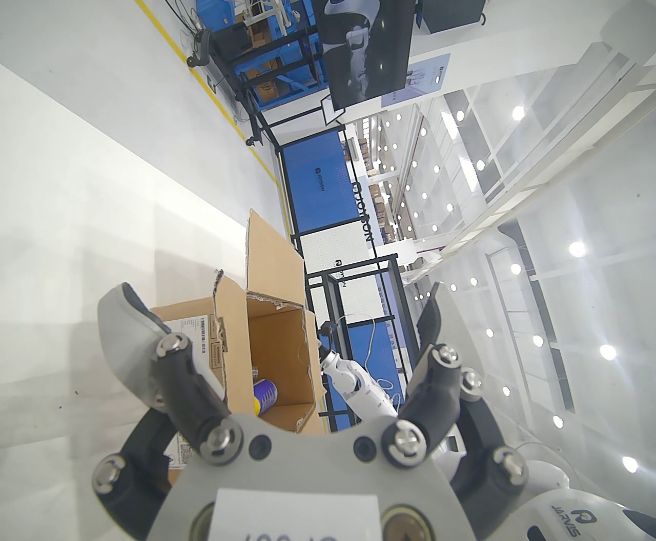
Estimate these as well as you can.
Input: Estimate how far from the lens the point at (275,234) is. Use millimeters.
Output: It's roughly 441 mm from the lens.
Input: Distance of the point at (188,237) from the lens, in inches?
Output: Roughly 19.0 in from the viewpoint.
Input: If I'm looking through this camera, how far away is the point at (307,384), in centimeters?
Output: That's 57.3 cm.
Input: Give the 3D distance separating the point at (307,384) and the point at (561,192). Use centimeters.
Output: About 556.9 cm, straight-line.
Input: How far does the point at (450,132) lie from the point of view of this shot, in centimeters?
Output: It's roughly 475.2 cm from the lens.
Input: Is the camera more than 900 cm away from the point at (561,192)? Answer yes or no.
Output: no
